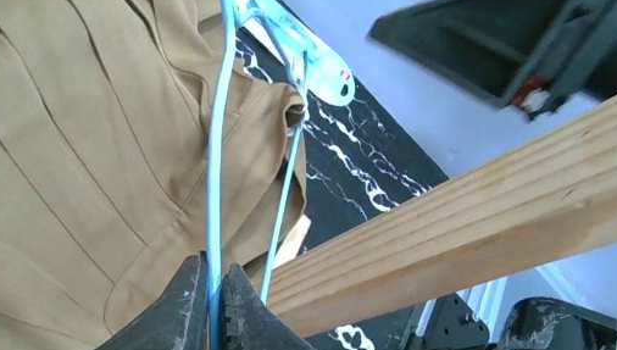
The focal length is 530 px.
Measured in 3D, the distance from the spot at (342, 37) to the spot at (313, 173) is 19.9 centimeters.
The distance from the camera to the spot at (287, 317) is 24.2 centimeters.
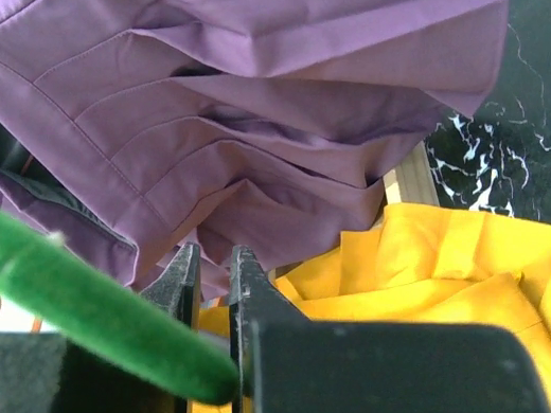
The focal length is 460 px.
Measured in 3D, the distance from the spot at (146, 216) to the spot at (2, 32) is 16.8 centimeters.
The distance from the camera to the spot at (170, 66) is 33.3 centimeters.
